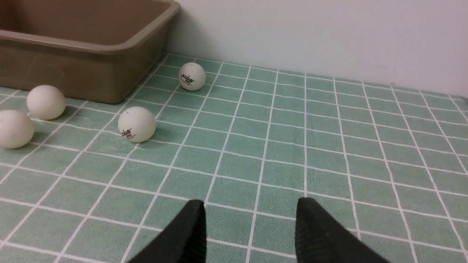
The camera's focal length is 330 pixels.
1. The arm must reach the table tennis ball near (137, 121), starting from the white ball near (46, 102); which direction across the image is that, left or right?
Right.
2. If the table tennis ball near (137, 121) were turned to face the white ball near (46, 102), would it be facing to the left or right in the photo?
Left.
